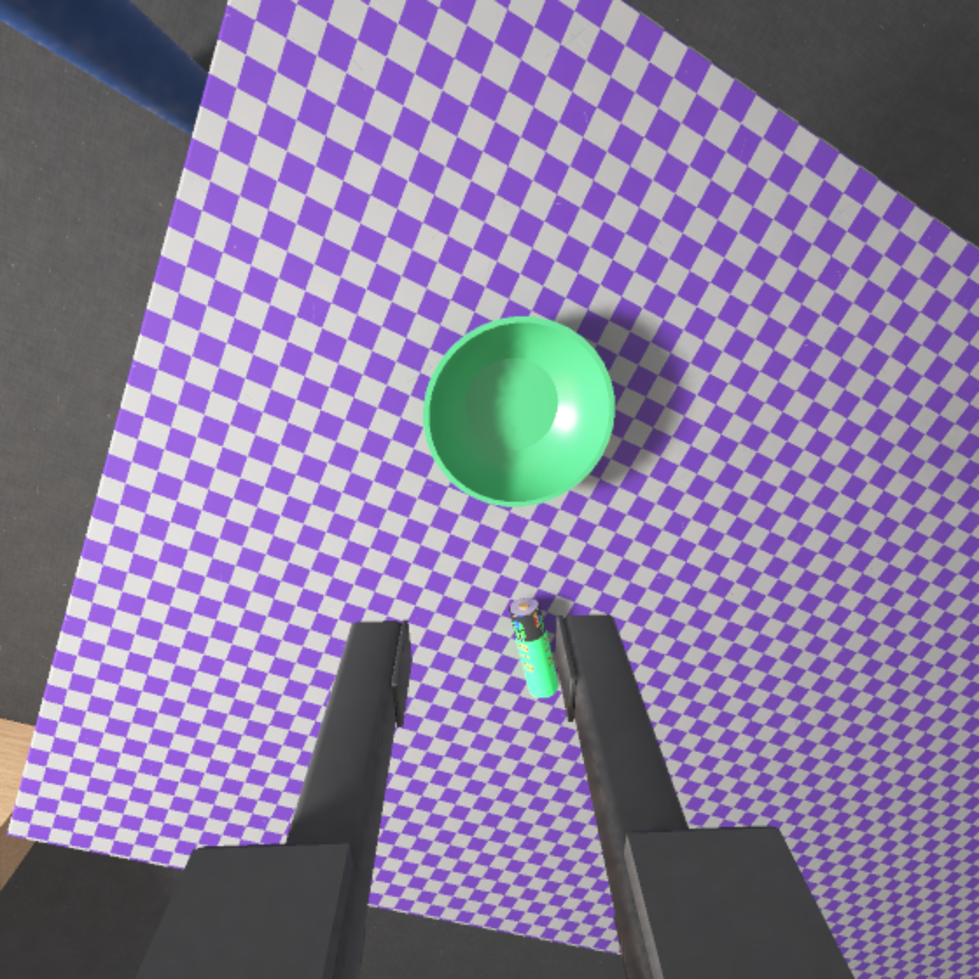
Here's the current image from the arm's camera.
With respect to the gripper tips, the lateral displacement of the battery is 4 centimetres right.
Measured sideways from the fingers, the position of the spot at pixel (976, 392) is 32 centimetres right.
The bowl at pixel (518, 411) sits 20 centimetres from the gripper's fingertips.
